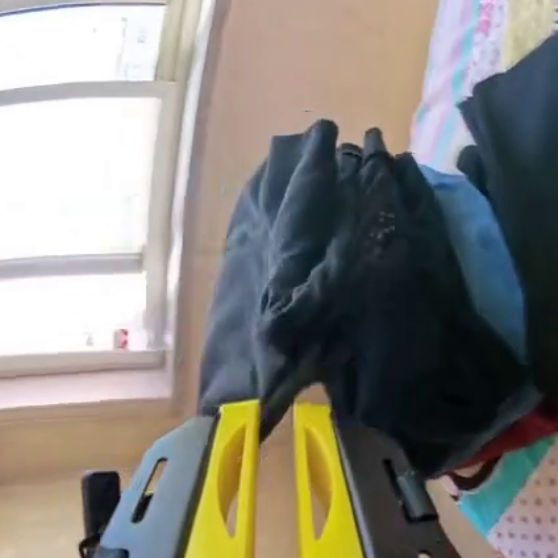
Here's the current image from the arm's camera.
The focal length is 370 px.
Question: Let me know the depth of the point at (15, 171).
Answer: approx. 96.1 centimetres

Question: From the camera, how far is the point at (111, 229)?
Answer: approx. 111.8 centimetres

Question: Depth reading at the point at (117, 178)?
Answer: approx. 108.1 centimetres

Question: Report the depth value at the point at (111, 198).
Answer: approx. 109.0 centimetres

Question: Does the point at (96, 194) lie beyond 81 centimetres of the camera? Reply YES or NO.
Answer: YES

Question: Tell me the distance from the viewpoint to the point at (73, 483).
Answer: approx. 110.3 centimetres

